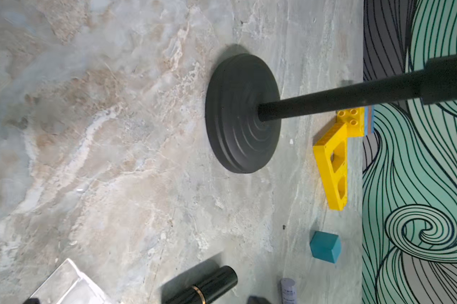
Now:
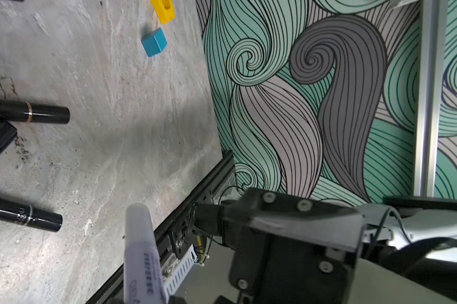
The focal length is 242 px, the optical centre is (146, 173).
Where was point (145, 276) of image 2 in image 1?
out of view
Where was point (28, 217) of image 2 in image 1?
out of view
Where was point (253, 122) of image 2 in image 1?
[415, 300]
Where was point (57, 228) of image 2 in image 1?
out of view
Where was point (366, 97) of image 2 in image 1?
out of view
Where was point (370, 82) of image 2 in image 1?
out of view
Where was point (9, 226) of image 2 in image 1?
out of view
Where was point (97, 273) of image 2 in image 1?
out of view
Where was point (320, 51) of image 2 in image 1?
out of view
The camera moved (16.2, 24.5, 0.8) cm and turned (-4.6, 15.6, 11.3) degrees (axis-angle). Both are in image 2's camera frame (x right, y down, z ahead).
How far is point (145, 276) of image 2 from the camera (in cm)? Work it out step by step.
Match in image 1: out of view, so can't triangulate
Depth by eye ≈ 10.3 cm
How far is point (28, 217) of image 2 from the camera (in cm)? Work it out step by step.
Match in image 1: out of view, so can't triangulate
Depth by eye ≈ 24.3 cm
